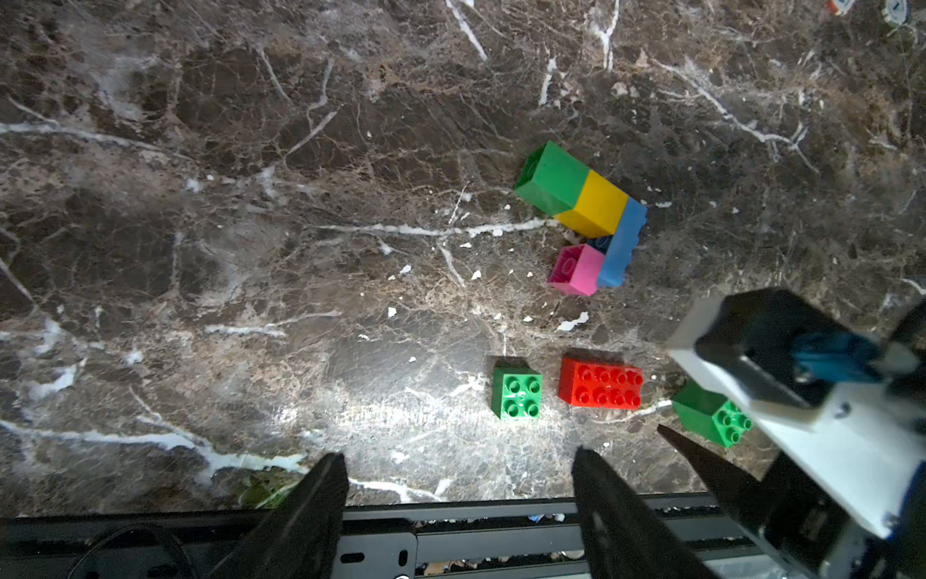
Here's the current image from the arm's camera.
For alignment with the blue brick located at column 625, row 238, what lateral step should the arm take? Give it in inches.
Right 5.1 inches.
Sighting down the gripper, is the green squarish base brick located at column 516, row 384 within 2 inches of that line? Reply YES or NO.
NO.
How far ahead, along the approach direction, is the blue brick located at column 625, row 238 from the gripper fingers? Give it in inches.
6.7 inches.
Work out how far left or right the yellow brick located at column 593, row 218 is from the claw. Give it in inches.
Right 4.0 inches.
If the gripper moves 4 inches in the direction it points, is it still short of the yellow brick located at column 593, row 218, or not? Reply YES or NO.
YES.
